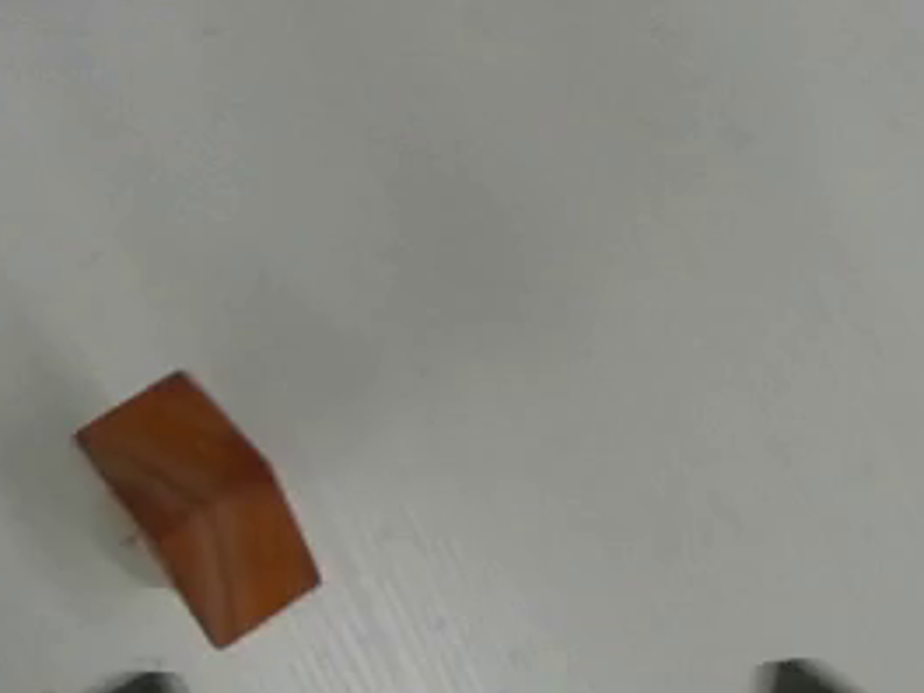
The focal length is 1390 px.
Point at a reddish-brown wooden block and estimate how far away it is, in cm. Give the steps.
Pixel: (180, 467)
Endpoints: (135, 397), (277, 609)
Apparent size = √((277 − 135)² + (609 − 397)²) = 255 px
True size ≈ 5.5 cm
Depth = focal length × true size ÷ apparent size = 1390 × 5.5 ÷ 255 = 30.0 cm
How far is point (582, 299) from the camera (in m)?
0.45
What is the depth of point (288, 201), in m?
0.42
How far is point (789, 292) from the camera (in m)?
0.47
